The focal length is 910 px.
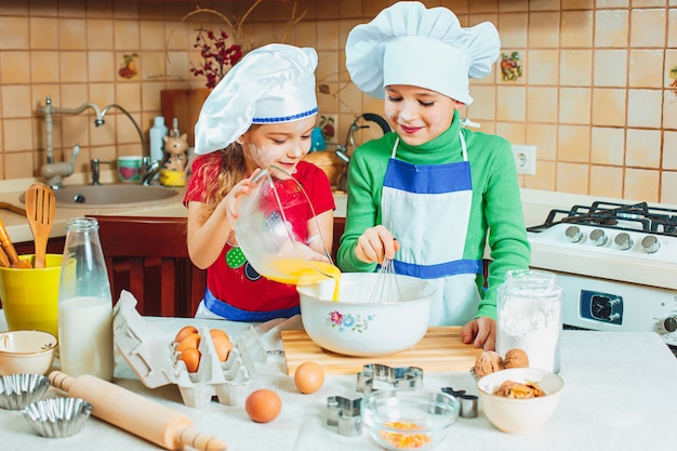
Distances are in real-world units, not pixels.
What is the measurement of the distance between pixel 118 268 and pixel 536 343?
4.95 ft

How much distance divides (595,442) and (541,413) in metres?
0.07

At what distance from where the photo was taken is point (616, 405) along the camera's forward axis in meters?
1.19

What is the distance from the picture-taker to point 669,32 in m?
2.34

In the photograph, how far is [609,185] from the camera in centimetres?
249

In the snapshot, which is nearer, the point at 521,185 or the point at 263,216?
the point at 263,216

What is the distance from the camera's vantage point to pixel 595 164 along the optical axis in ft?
8.21

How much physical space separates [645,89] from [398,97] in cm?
109

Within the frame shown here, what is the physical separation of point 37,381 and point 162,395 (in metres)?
0.16

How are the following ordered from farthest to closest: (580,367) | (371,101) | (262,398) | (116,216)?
(371,101) > (116,216) > (580,367) > (262,398)

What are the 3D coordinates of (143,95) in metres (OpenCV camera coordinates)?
(-0.67, -0.44, 3.11)

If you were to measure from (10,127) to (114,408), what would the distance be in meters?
1.90

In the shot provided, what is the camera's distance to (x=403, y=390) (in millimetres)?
1161

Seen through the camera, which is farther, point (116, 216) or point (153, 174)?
point (153, 174)

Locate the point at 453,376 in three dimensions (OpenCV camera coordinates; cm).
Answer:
(16, 22, 129)

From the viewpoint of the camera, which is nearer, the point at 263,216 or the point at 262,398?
the point at 262,398

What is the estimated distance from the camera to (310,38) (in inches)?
121

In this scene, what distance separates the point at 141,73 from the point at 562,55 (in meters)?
1.42

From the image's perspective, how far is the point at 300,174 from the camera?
1848 millimetres

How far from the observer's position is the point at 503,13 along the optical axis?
8.57 ft

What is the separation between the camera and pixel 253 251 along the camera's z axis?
137 centimetres

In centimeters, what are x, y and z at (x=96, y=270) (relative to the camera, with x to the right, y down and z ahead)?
(-34, 6, 128)

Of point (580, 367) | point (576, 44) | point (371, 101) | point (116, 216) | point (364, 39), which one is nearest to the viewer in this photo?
point (580, 367)
